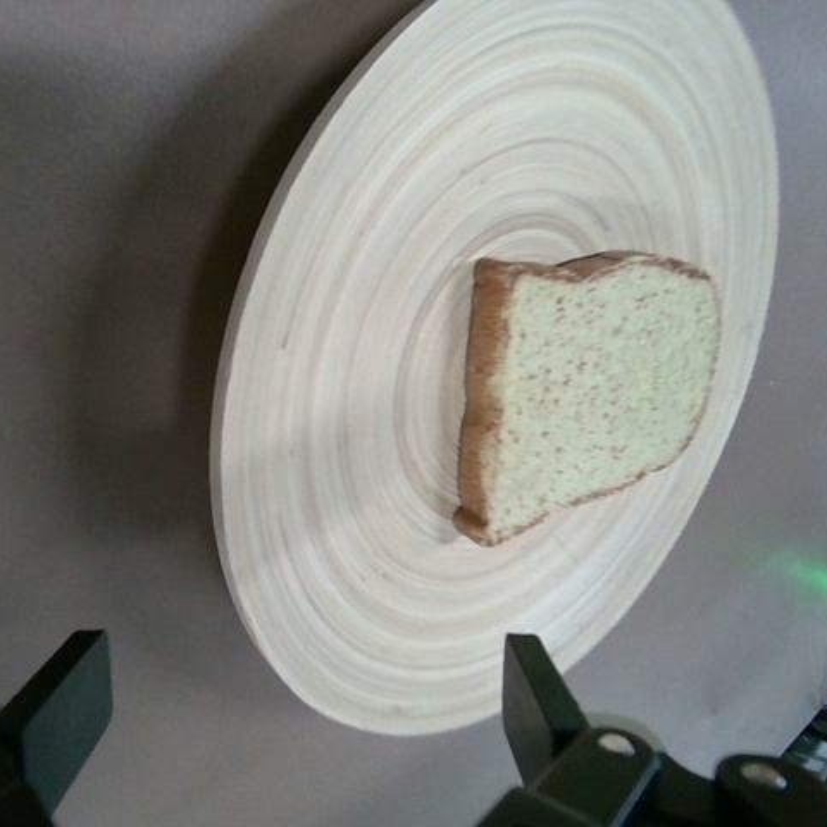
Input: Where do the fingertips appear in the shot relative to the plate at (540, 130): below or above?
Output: below
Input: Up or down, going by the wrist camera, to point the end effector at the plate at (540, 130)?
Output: up
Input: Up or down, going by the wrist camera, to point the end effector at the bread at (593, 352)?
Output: up
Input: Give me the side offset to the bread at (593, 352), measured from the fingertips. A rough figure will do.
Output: right by 11cm
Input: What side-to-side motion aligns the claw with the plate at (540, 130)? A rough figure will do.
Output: right by 8cm
